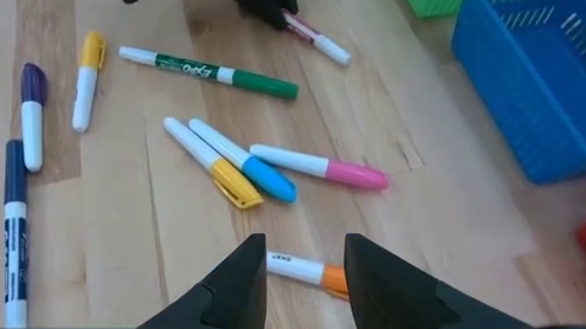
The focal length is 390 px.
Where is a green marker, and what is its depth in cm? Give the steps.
Pixel: (239, 78)
Endpoints: (120, 49), (298, 93)
Size in pixels = √((298 − 120)² + (93 − 49)²) = 183 px
Real size ≈ 13.8 cm
Distance = focal length × real size / size in pixels = 390 × 13.8 / 183 = 29.4 cm
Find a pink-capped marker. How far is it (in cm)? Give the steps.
Pixel: (360, 176)
Endpoints: (250, 151), (388, 182)
Size in pixels = √((388 − 250)² + (182 − 151)²) = 141 px
Real size ≈ 8.8 cm
Distance = focal length × real size / size in pixels = 390 × 8.8 / 141 = 24.3 cm
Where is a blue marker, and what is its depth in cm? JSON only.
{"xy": [263, 174], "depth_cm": 23.5}
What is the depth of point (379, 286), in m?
0.079
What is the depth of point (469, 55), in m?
0.271
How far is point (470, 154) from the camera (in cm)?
25.7
